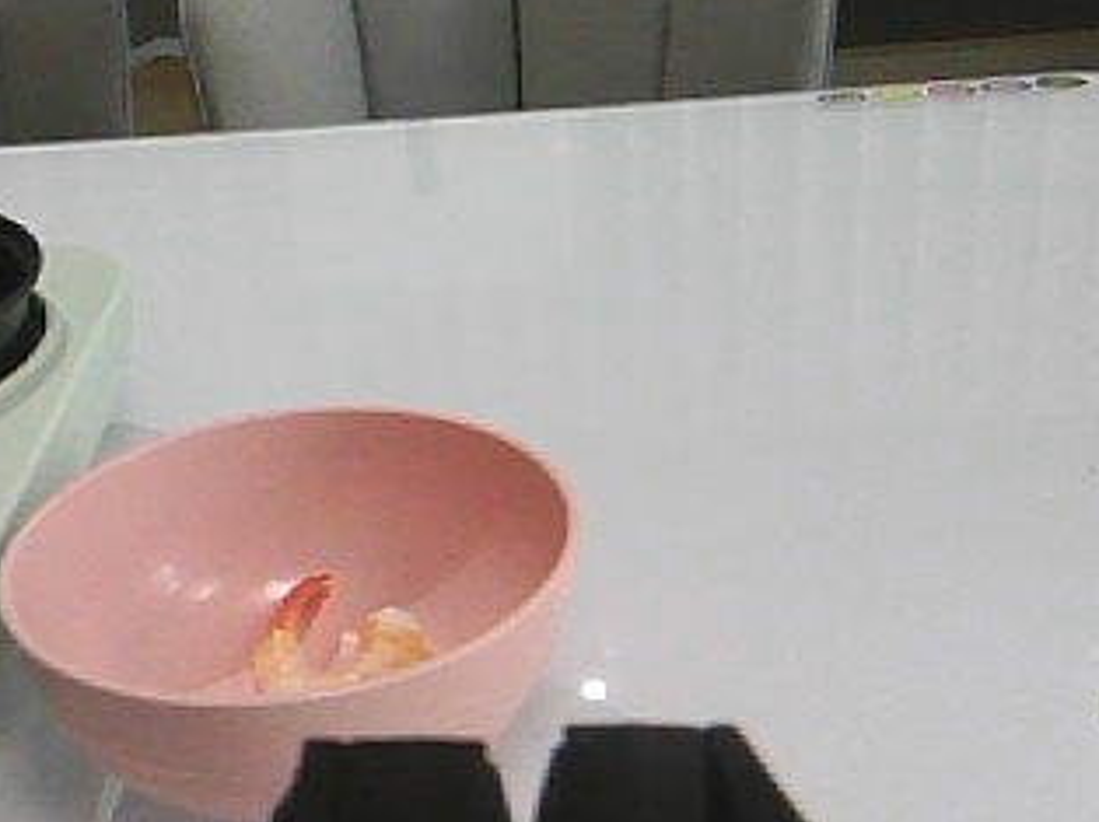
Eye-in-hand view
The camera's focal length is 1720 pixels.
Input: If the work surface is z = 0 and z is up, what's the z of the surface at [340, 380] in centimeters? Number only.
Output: 0.0
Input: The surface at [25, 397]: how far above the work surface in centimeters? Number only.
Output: 6.0
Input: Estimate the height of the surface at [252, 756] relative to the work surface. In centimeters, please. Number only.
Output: 4.7
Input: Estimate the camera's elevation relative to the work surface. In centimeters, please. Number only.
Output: 25.8
